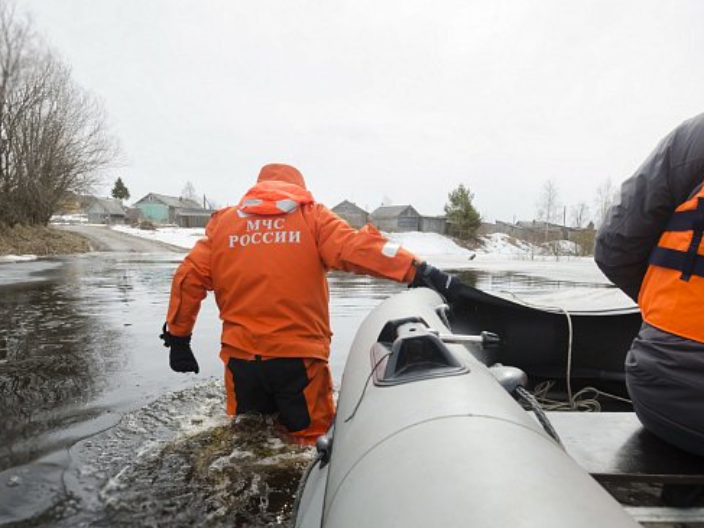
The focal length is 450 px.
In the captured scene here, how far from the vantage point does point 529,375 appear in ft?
11.4

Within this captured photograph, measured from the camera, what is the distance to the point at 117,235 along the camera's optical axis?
36416 mm

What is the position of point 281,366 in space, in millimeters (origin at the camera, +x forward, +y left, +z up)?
(2683, 391, -588)

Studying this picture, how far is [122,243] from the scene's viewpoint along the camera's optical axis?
2857 cm

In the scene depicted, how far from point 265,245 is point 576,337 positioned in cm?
244

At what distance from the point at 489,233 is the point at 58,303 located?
45.5 meters

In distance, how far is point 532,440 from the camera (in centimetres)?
100

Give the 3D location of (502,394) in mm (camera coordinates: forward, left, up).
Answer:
(1327, -460, -393)

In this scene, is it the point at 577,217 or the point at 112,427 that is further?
the point at 577,217

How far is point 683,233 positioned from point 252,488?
2326mm

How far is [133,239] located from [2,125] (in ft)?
34.0

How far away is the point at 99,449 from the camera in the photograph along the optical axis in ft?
10.1

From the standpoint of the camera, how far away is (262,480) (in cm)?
255

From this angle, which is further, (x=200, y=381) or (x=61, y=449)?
(x=200, y=381)

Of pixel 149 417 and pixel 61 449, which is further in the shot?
pixel 149 417

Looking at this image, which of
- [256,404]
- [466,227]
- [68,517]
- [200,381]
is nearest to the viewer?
[68,517]

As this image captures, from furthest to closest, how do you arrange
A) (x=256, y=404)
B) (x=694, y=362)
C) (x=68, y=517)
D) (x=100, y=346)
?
(x=100, y=346)
(x=256, y=404)
(x=68, y=517)
(x=694, y=362)

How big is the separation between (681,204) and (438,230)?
47.4 m

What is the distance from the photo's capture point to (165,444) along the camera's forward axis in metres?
3.13

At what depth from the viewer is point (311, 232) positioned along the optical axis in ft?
9.06

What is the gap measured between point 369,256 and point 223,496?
1.44 metres

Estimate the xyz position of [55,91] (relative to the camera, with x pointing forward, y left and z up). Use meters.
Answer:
(27.43, 16.66, 9.88)

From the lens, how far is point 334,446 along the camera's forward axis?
1.70 metres
